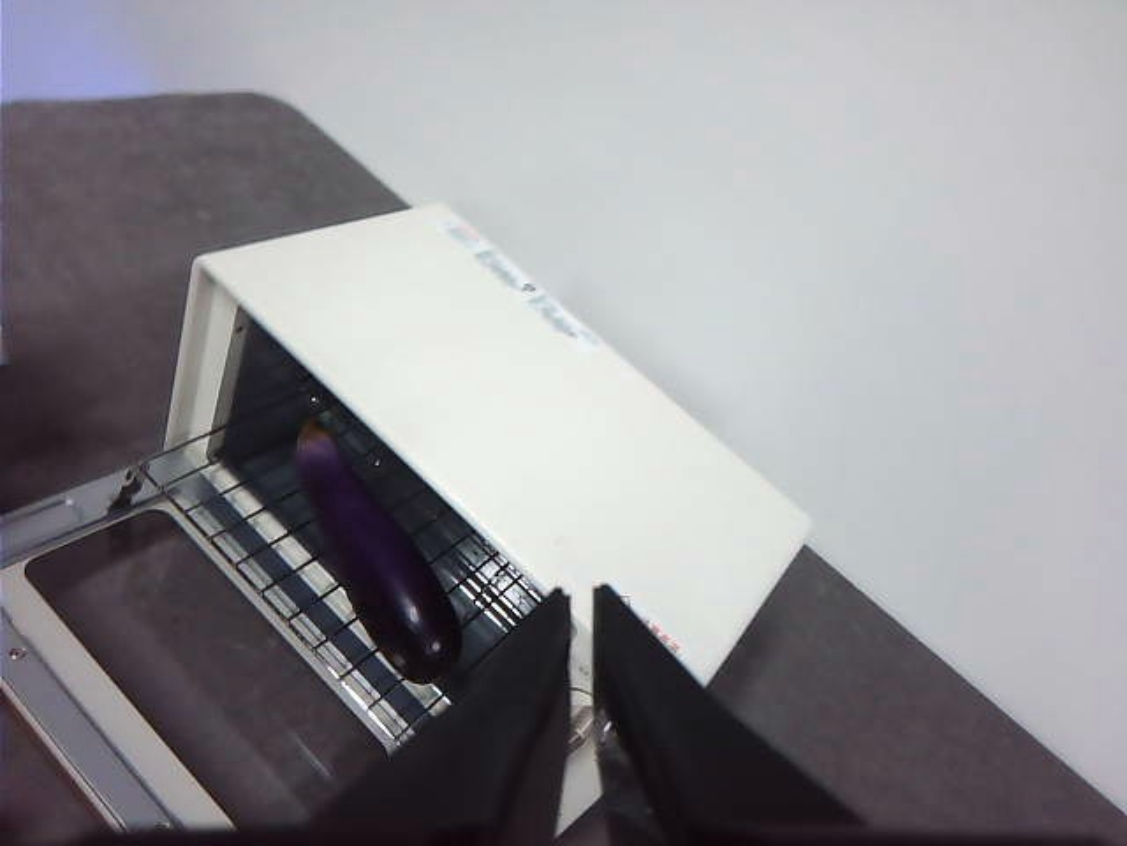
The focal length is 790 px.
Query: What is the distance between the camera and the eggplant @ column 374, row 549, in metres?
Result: Close to 0.467m.
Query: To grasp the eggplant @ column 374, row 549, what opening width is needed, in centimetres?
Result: Around 4.9cm, I'd say.
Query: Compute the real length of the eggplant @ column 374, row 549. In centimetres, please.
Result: Around 17.7cm long.
